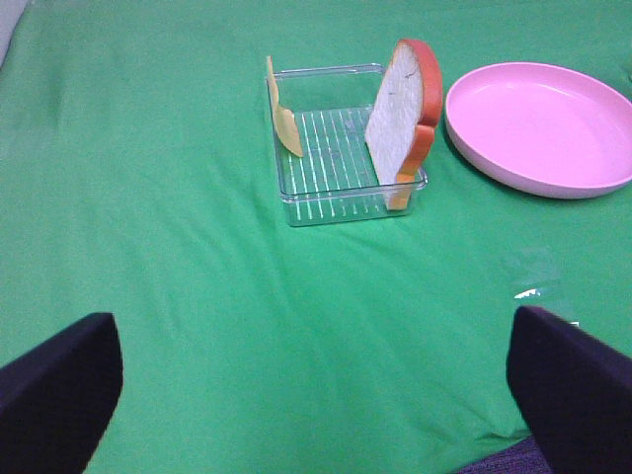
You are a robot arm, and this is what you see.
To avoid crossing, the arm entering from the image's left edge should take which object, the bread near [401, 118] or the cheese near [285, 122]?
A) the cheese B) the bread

A

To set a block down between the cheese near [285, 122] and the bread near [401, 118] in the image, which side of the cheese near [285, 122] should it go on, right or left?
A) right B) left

A

